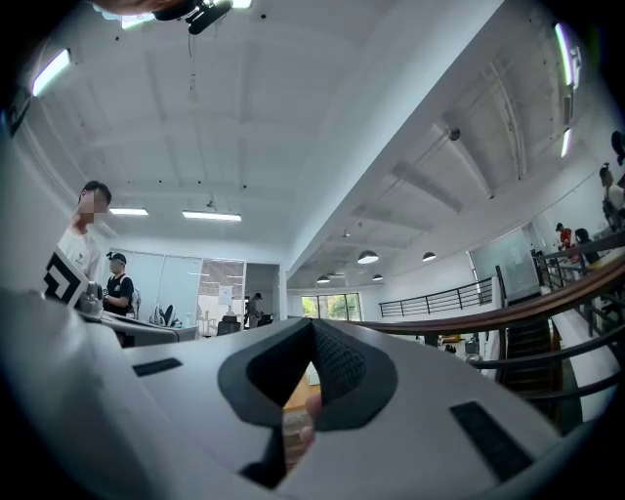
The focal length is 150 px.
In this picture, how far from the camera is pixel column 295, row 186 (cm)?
314.0 cm from the camera.
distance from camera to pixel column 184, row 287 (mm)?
I'd estimate 2739 mm.
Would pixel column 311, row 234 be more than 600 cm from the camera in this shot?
no
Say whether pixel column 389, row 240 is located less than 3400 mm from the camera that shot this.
no
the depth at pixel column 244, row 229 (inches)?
149.4 in, roughly.
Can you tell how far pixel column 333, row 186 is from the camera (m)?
Around 1.662 m.
